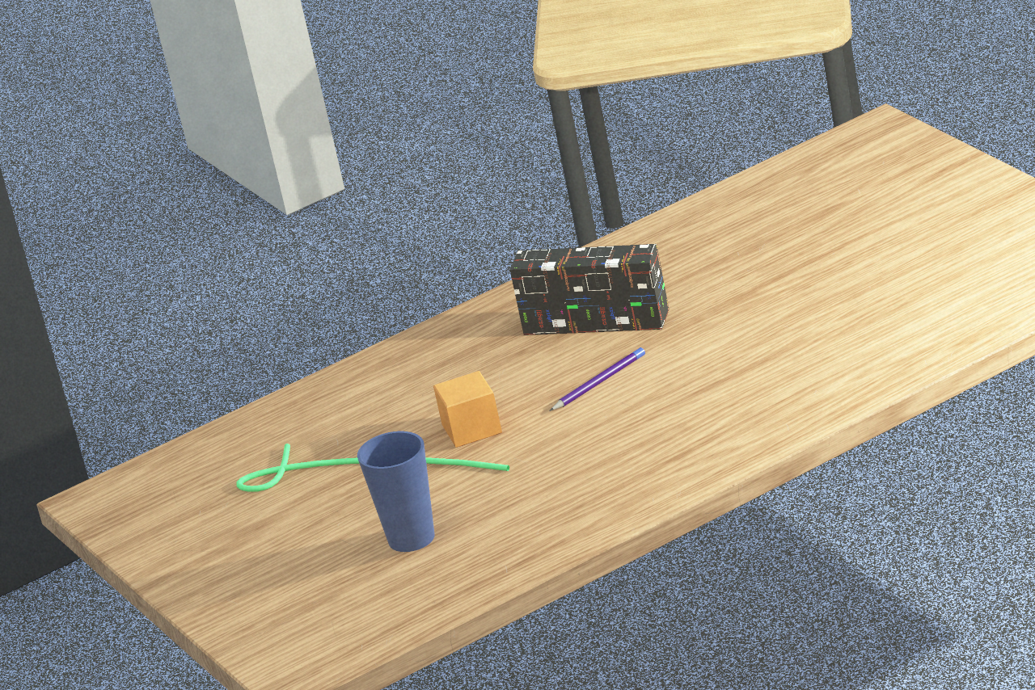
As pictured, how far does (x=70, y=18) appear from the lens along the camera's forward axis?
694.0 centimetres

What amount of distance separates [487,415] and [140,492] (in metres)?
0.391

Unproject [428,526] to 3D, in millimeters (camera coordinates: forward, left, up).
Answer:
(4063, 92, -188)

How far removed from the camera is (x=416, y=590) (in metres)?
4.002

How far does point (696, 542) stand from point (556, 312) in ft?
2.726

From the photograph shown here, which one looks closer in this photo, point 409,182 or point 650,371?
point 650,371

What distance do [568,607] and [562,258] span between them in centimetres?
82.1

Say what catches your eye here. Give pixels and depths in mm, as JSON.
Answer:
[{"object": "block", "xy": [467, 409], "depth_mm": 4208}, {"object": "box", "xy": [589, 289], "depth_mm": 4355}]

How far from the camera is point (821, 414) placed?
4.148 m

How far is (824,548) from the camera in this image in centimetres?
506.8

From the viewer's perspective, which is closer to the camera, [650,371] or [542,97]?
[650,371]

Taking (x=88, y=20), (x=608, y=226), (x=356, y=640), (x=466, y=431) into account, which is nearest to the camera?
(x=356, y=640)

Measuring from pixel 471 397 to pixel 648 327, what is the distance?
0.860ft

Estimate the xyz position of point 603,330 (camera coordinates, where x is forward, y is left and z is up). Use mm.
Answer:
(4380, -96, 17)

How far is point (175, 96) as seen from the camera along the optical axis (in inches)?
250.04

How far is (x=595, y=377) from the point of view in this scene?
168.54 inches

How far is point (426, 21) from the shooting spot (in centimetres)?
666.0

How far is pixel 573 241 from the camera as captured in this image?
5899mm
